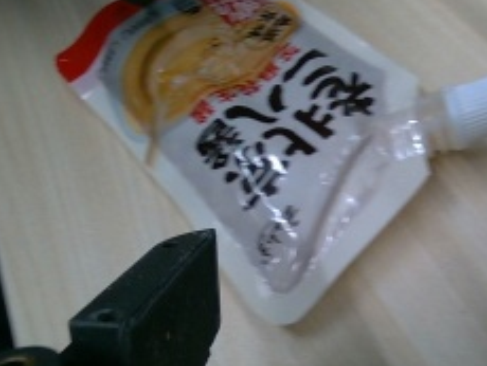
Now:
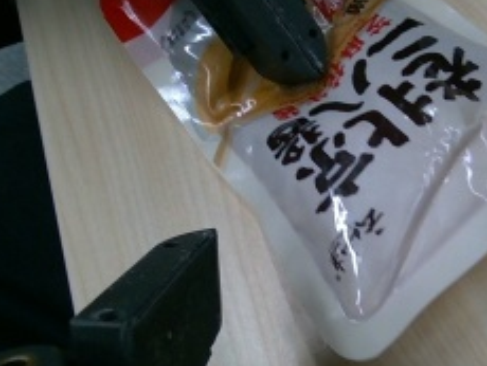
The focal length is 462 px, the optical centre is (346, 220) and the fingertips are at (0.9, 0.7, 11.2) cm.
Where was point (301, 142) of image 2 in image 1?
[226, 149]
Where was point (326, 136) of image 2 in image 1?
[247, 144]
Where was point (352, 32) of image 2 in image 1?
[268, 58]
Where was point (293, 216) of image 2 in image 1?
[220, 212]
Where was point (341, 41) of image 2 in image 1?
[258, 64]
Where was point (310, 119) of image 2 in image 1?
[228, 124]
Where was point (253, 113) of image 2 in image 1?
[176, 113]
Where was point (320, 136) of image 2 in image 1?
[242, 143]
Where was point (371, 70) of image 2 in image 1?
[285, 96]
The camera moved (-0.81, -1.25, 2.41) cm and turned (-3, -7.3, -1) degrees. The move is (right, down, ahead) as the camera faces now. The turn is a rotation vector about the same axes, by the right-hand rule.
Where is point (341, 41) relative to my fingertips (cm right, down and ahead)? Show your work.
Match in image 1: (258, 64)
Lens distortion: small
With the camera's turn undone = (258, 64) rotated by (3, 7.3, 1) degrees = (320, 38)
Shift in x = 320 - 341 = -21 px
Pixels from centre = 320 - 346 = -26 px
Depth = (focal length × move right - pixels from centre × move ahead) / shift = (462 × (-0.81) - (-26) × 2.41) / (-21) = (-374.22 - (-62.66)) / (-21) = -311.56 / (-21) = 14.8 cm
Right of the camera = (x - centre x) × depth / focal length = (341 - 346) × 14.8 / 462 = -0.2 cm
Down from the camera = (y - centre y) × depth / focal length = (41 - 220) × 14.8 / 462 = -5.7 cm
Offset = (right, down, depth) - fingertips = (-0.2, -5.7, 14.8) - (0.9, 0.7, 11.2) = (-1.1, -6.4, 3.6) cm
Between the fingers? no
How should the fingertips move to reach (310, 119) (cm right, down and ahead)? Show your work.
Match in image 1: (228, 124)
Lens distortion: small
With the camera's turn undone = (228, 124) rotated by (3, 7.3, 1) degrees = (290, 100)
Shift in x = 290 - 310 = -20 px
Pixels from centre = 290 - 346 = -56 px
Depth = (focal length × move right - pixels from centre × move ahead) / shift = (462 × (-0.81) - (-56) × 2.41) / (-20) = (-374.22 - (-134.96)) / (-20) = -239.26 / (-20) = 12.0 cm
Right of the camera = (x - centre x) × depth / focal length = (310 - 346) × 12.0 / 462 = -0.9 cm
Down from the camera = (y - centre y) × depth / focal length = (119 - 220) × 12.0 / 462 = -2.6 cm
Offset = (right, down, depth) - fingertips = (-0.9, -2.6, 12.0) - (0.9, 0.7, 11.2) = (-1.8, -3.3, 0.8) cm
Between the fingers? no
